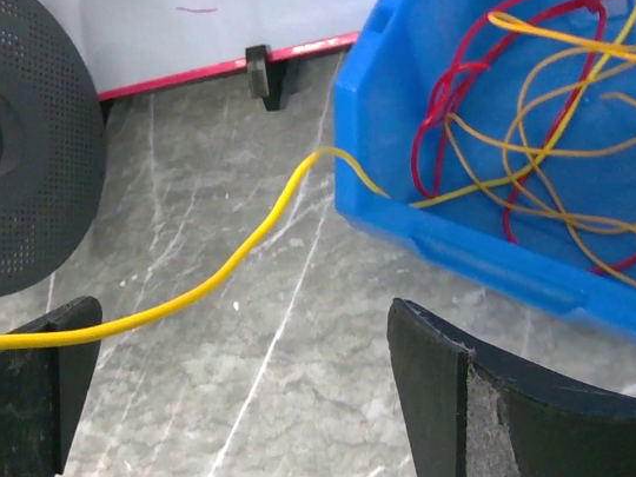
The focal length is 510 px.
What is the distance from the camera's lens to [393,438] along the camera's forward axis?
26.6 centimetres

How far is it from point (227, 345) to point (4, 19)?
0.242 m

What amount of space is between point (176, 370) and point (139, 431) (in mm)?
46

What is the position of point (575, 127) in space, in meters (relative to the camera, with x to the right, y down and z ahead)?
(0.130, -0.056, 0.275)

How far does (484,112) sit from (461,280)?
0.095 meters

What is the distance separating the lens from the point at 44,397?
0.344 feet

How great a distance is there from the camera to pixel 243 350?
1.003 feet

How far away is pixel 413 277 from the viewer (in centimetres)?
28.6

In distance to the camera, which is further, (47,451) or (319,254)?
(319,254)

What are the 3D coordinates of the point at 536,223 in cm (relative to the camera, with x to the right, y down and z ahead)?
(10.9, -0.8, 27.0)

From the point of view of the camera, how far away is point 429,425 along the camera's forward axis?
11.4 centimetres

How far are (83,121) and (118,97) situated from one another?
0.033 meters

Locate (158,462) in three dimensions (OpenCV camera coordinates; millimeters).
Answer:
(-99, 138, 303)

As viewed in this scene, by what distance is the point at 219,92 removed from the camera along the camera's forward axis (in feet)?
1.205

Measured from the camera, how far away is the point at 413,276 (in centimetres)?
28.6

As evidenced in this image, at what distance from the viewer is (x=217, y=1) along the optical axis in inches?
12.39

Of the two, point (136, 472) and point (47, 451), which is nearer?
point (47, 451)

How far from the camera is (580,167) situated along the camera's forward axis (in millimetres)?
269

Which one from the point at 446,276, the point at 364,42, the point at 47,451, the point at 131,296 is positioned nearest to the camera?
the point at 47,451

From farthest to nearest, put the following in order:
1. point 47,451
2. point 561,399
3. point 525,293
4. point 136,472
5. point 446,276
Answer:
1. point 136,472
2. point 446,276
3. point 525,293
4. point 47,451
5. point 561,399

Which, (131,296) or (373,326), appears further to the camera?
(131,296)

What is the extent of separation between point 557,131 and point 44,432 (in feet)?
0.864

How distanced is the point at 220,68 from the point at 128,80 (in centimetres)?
7.7
